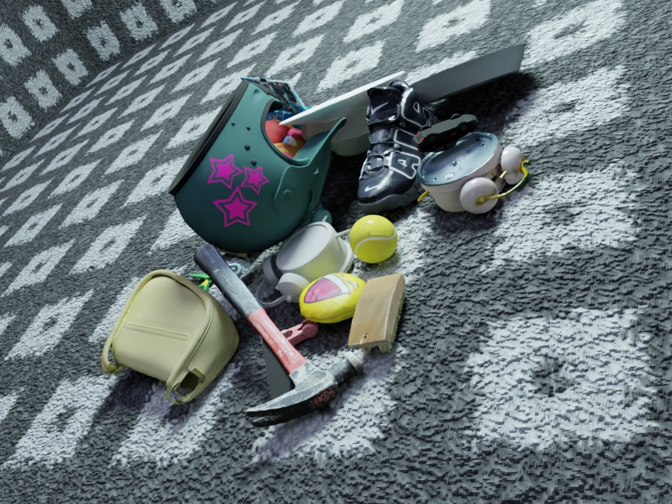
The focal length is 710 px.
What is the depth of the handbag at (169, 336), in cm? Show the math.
Opposite edges: (166, 269), (114, 373)
True size parallel to the image plane ≈ 17.0 cm
Size in pixels = √((166 - 114)² + (373 - 269)²) = 116 px
Distance = focal length × true size / size in pixels = 710 × 17.0 / 116 = 104.1 cm
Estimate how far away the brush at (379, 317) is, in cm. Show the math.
Opposite edges: (384, 276), (369, 351)
True size parallel to the image plane ≈ 9.2 cm
Size in pixels = √((384 - 369)² + (351 - 276)²) = 76 px
Distance = focal length × true size / size in pixels = 710 × 9.2 / 76 = 85.9 cm
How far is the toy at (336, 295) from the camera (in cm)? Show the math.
Opposite edges: (299, 297), (359, 297)
True size parallel to the image plane ≈ 7.8 cm
Size in pixels = 359 - 299 = 60 px
Distance = focal length × true size / size in pixels = 710 × 7.8 / 60 = 92.3 cm
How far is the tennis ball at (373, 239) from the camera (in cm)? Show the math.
Opposite edges: (348, 239), (397, 239)
True size parallel to the image plane ≈ 6.7 cm
Size in pixels = 397 - 348 = 49 px
Distance = focal length × true size / size in pixels = 710 × 6.7 / 49 = 97.1 cm
